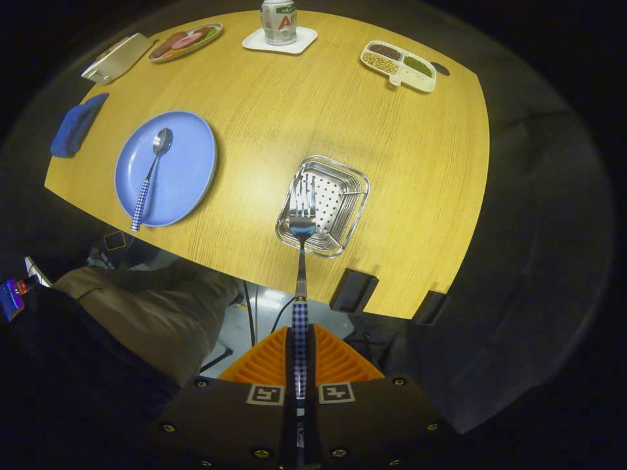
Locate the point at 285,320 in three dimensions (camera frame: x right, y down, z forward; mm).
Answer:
(-158, 558, 1127)

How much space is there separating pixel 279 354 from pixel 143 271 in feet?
1.738

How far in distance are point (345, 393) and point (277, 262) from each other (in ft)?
0.895

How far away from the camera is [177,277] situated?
0.490m

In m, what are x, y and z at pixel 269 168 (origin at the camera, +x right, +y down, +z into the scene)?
(-0.064, -0.114, 0.297)

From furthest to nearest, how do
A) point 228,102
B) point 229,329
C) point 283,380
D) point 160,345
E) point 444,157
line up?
point 229,329
point 444,157
point 228,102
point 160,345
point 283,380

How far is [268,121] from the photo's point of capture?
0.284 metres

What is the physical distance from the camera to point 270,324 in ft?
3.686

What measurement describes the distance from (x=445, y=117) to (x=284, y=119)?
311 millimetres

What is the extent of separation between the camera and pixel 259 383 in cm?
7.0

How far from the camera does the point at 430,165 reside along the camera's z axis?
1.025 feet

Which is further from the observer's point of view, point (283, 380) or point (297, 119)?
point (297, 119)

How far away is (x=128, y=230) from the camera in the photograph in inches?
11.11

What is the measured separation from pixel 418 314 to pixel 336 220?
0.265 m

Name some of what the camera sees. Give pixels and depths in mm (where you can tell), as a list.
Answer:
- bench (336, 111): 289 mm
- blue plate (192, 162): 273 mm
- fork (302, 216)
- wire cutlery holder (349, 196)

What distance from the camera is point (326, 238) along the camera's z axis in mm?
303

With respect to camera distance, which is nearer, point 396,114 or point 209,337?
point 396,114

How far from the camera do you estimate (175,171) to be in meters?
0.274
